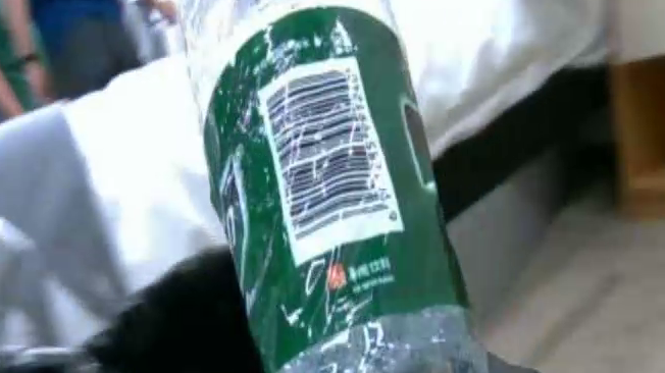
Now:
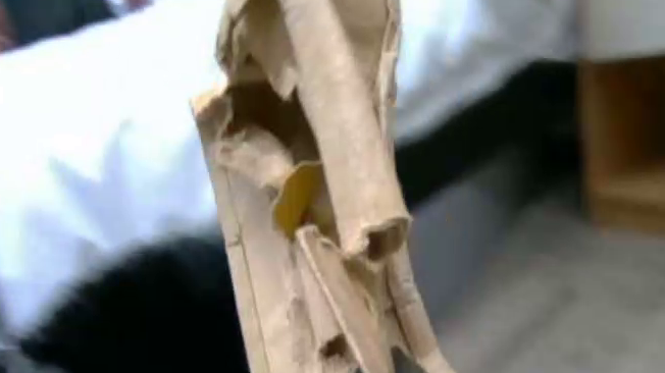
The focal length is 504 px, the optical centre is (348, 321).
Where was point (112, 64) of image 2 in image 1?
hidden
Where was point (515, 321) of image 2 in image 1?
[566, 306]
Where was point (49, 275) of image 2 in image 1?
[166, 262]
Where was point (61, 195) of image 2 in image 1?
[176, 190]
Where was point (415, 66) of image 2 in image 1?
[471, 68]
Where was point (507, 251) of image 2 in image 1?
[548, 248]
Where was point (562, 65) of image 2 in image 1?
[592, 71]
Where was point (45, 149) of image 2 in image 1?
[163, 150]
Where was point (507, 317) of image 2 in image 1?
[557, 303]
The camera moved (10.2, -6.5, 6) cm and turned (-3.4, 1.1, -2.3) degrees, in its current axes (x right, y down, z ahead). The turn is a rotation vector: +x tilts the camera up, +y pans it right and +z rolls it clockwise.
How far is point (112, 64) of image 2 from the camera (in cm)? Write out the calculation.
Match in image 1: hidden, so can't triangulate
Depth by eye ≈ 60.7 cm
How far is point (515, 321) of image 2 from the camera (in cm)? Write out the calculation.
Match in image 1: (566, 306)
Lens distortion: small
With the camera's turn undone = (566, 306) rotated by (3.4, -1.1, 2.3) degrees = (556, 285)
Parallax in x = 556 − 515 = 41 px
Pixels from centre = 556 − 348 = 208 px
Depth = (focal length × move right − pixels from centre × move ahead) ÷ parallax = (504 × 10.2 − 208 × 6) ÷ 41 = (5140.8 − 1248) ÷ 41 = 3892.8 ÷ 41 = 94.9 cm
